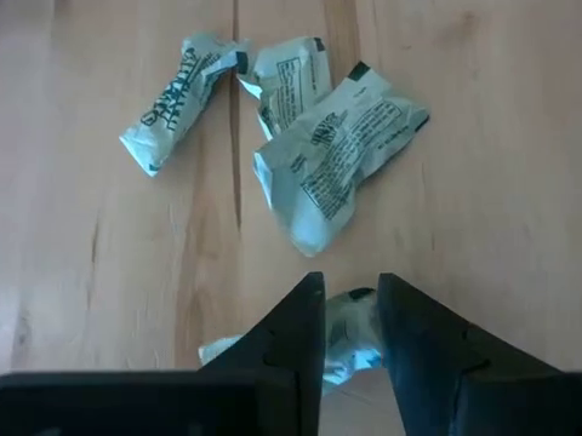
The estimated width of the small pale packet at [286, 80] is 25 millimetres.
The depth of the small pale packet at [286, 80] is 126 millimetres.
